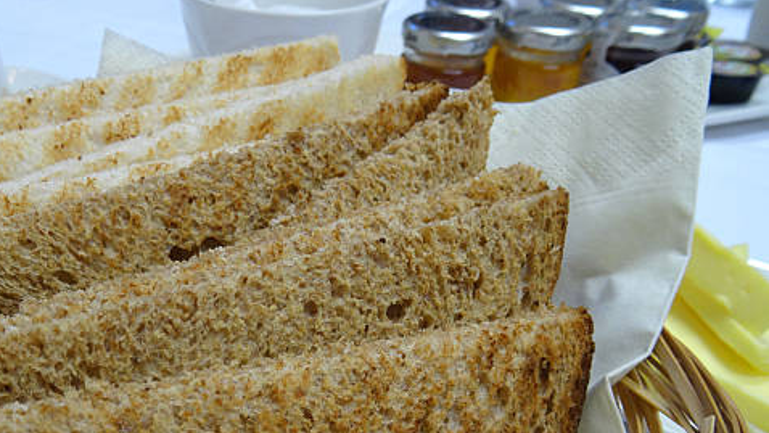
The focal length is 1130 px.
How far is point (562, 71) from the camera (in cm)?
42.5
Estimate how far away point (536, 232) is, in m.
0.284
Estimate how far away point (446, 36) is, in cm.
40.9
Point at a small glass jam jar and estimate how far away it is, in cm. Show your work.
Position in the image: (539, 53)
Edge pixels: (493, 90), (589, 18)
Size in pixels = sqrt((589 - 493)**2 + (90 - 18)**2) = 120 px
True size ~ 4.5 cm
Depth = focal length * true size / size in pixels = 1130 * 4.5 / 120 = 42.4 cm
